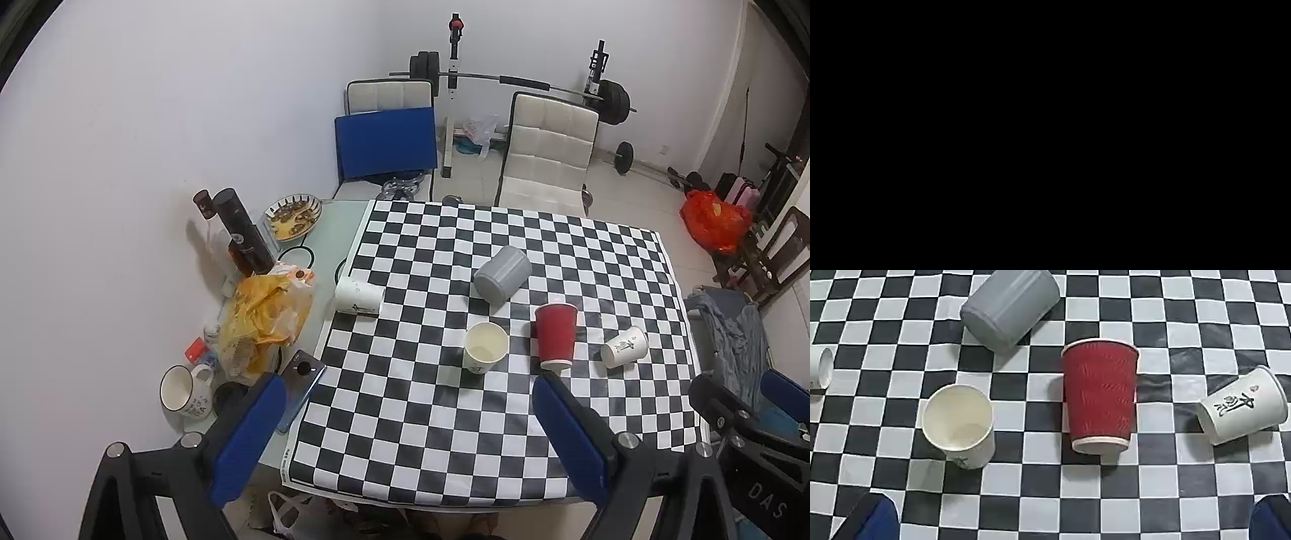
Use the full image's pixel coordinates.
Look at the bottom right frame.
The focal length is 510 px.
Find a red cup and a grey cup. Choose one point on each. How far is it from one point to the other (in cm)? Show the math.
Red cup: pixel (1099, 405), depth ≈ 53.6 cm
Grey cup: pixel (1011, 302), depth ≈ 59.7 cm
Offset across the image ≈ 15.4 cm
Depth offset = 59.7 - 53.6 = 6.1 cm
Distance = √(offset across the image² + depth offset²) = √(15.4² + 6.1²) = 16.6 cm
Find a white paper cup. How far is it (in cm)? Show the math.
Position in the image: (958, 424)
Edges: (938, 450), (989, 398)
Size in pixels = √((989 - 938)² + (450 - 398)²) = 73 px
Physical size ≈ 7.6 cm
Distance from the camera = focal length · physical size / size in pixels = 510 · 7.6 / 73 = 53.1 cm
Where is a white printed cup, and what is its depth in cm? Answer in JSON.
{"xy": [1243, 415], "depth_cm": 54.0}
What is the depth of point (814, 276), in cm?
71.9
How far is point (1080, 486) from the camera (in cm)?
55.9
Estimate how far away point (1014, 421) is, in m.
0.598
